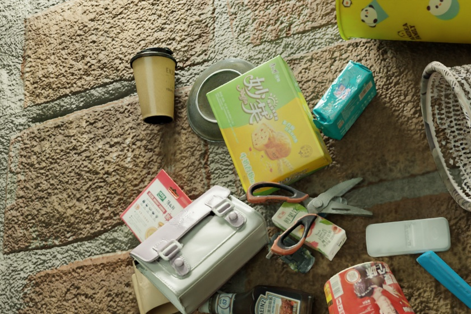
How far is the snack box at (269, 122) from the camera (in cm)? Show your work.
Edges: (243, 73), (292, 182)
Actual size across the view: about 21.6 cm
Apparent size = sqrt((292 - 243)^2 + (182 - 73)^2) = 120 px
Focal length: about 510 px
Depth = focal length * actual size / apparent size = 510 * 21.6 / 120 = 91.8 cm
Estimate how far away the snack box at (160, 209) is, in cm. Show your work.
Edges: (129, 229), (178, 186)
Actual size across the view: about 12.5 cm
Apparent size = sqrt((178 - 129)^2 + (229 - 186)^2) = 65 px
Depth = focal length * actual size / apparent size = 510 * 12.5 / 65 = 98.1 cm
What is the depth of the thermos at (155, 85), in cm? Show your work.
Edges: (153, 47), (153, 124)
Actual size across the view: about 15.5 cm
Apparent size = 124 - 47 = 77 px
Depth = focal length * actual size / apparent size = 510 * 15.5 / 77 = 102.7 cm
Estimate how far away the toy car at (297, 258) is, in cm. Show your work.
Edges: (272, 235), (311, 268)
Actual size across the view: about 8.7 cm
Apparent size = sqrt((311 - 272)^2 + (268 - 235)^2) = 51 px
Depth = focal length * actual size / apparent size = 510 * 8.7 / 51 = 87.0 cm
